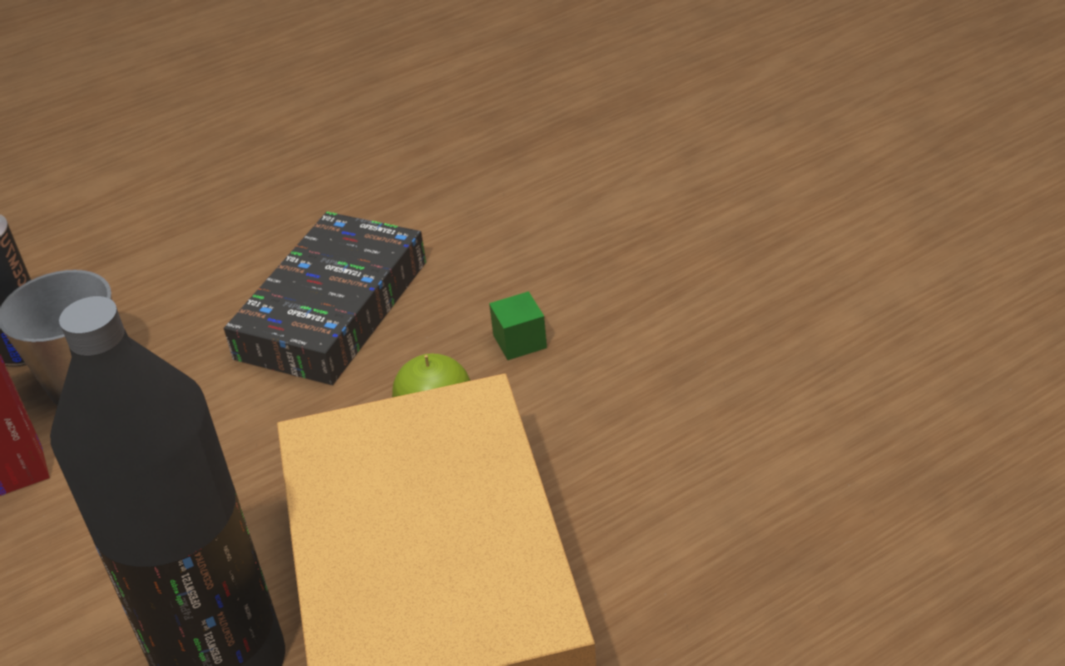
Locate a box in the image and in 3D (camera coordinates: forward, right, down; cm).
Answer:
(326, 297), at (113.6, -17.7, -3.0)

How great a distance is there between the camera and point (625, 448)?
1.028m

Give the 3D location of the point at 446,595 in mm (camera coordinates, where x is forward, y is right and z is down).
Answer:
(832, -54, 165)

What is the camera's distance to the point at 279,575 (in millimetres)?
959

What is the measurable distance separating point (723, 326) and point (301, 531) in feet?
1.390

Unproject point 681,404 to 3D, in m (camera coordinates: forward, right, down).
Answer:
(1.060, 0.119, 0.057)

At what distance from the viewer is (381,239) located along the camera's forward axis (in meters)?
1.193

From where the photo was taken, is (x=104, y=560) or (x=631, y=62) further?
(x=631, y=62)

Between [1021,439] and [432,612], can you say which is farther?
[1021,439]

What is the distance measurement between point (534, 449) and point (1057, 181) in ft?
1.923

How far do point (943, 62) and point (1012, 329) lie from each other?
0.437 metres

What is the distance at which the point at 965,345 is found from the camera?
108.8cm

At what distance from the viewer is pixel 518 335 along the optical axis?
1.102 m

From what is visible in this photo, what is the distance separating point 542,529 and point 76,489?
29.3 centimetres

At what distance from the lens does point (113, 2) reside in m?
1.680

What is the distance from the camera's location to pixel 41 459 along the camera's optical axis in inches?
40.74

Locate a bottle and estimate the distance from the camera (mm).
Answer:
(160, 499), 741 mm

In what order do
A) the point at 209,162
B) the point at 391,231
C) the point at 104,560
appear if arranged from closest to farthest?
the point at 104,560, the point at 391,231, the point at 209,162

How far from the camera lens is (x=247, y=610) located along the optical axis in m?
0.837
